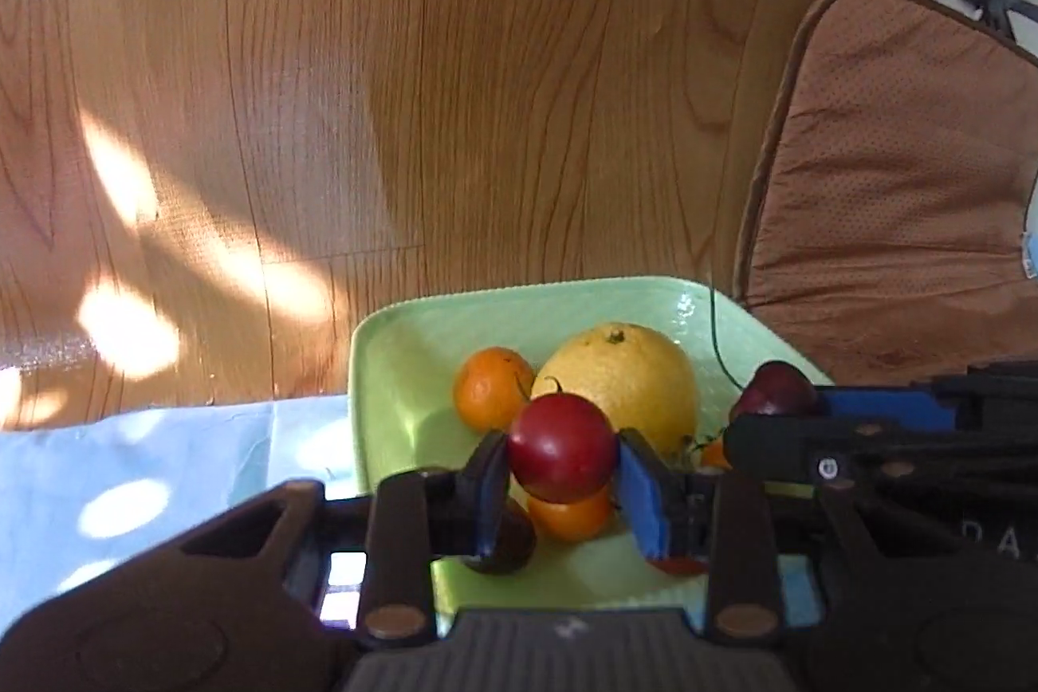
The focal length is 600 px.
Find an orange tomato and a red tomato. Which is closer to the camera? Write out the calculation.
Orange tomato: at (496, 382), depth ≈ 24.2 cm
Red tomato: at (562, 446), depth ≈ 13.9 cm
Compare the depths: 13.9 < 24.2
Closer: red tomato
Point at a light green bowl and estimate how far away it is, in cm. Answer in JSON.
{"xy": [411, 349], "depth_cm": 26.0}
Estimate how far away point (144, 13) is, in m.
0.194
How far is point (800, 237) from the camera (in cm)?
36.9
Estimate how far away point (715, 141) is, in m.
0.340
